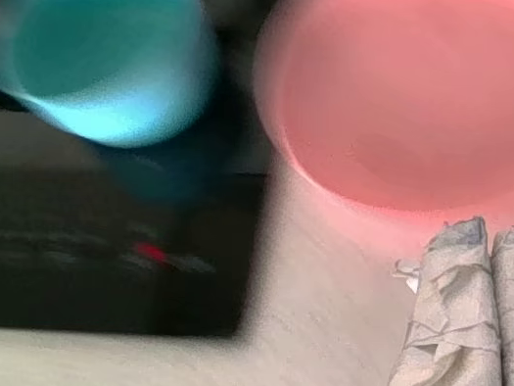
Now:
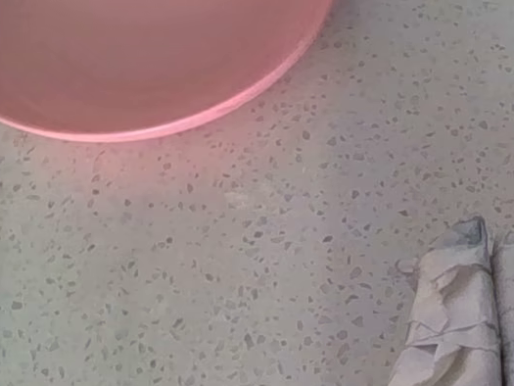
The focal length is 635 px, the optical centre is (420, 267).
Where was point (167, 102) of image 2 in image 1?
[435, 191]
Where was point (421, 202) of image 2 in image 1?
out of view
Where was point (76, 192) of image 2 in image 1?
[344, 241]
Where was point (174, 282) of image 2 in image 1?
[401, 341]
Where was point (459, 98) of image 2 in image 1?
out of view
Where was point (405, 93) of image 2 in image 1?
out of view
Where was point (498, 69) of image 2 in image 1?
out of view
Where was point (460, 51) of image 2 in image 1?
out of view
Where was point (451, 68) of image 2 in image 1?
out of view
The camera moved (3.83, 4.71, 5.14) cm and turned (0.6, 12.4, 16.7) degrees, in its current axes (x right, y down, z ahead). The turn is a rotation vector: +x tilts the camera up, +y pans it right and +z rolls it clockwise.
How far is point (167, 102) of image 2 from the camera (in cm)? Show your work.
Match in image 1: (435, 191)
Lens distortion: small
With the camera's turn undone = (435, 191) rotated by (-0.6, -12.4, -16.7) degrees = (276, 215)
Parallax in y = 215 - 102 = 113 px
Pixels from centre = 215 - 267 = -52 px
Depth = (focal length × move down - pixels from centre × move ahead) / parallax = (635 × 4.71 - (-52) × 5.14) / 113 = (2990.85 - (-267.28)) / 113 = 3258.13 / 113 = 28.8 cm
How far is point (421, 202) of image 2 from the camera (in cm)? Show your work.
Match in image 1: out of view, so can't triangulate
Depth by eye ≈ 28.4 cm
